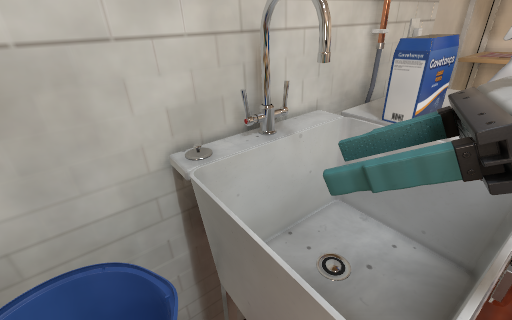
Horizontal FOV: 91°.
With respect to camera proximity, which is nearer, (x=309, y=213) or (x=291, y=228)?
(x=291, y=228)

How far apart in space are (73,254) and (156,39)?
52.3 cm

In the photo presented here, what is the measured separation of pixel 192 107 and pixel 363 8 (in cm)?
70.6

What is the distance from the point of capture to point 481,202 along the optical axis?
593 millimetres

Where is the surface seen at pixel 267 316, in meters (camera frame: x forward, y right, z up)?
(0.452, 0.020, -0.279)

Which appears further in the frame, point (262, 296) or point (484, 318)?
point (484, 318)

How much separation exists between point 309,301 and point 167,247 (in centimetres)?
55.4

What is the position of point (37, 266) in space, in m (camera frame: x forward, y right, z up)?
(0.553, -0.476, -0.232)

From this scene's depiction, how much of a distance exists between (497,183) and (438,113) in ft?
0.319

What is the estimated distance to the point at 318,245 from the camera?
755mm

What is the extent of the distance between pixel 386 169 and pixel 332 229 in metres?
0.666

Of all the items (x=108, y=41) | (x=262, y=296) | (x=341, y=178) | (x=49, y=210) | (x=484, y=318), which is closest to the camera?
(x=341, y=178)

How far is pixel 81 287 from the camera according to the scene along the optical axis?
41.9cm

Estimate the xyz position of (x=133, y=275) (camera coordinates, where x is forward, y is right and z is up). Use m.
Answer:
(0.416, -0.201, -0.189)

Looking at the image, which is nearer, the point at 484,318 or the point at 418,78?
the point at 418,78

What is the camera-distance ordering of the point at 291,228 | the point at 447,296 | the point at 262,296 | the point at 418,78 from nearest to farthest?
1. the point at 262,296
2. the point at 447,296
3. the point at 418,78
4. the point at 291,228

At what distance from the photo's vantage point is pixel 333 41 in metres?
0.850

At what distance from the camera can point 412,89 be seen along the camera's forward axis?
2.336ft

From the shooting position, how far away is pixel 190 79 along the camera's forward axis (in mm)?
610

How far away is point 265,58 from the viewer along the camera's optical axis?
0.641 m

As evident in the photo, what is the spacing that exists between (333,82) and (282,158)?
40.0 cm

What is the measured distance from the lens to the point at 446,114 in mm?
235

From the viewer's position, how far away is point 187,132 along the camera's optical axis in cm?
65.2
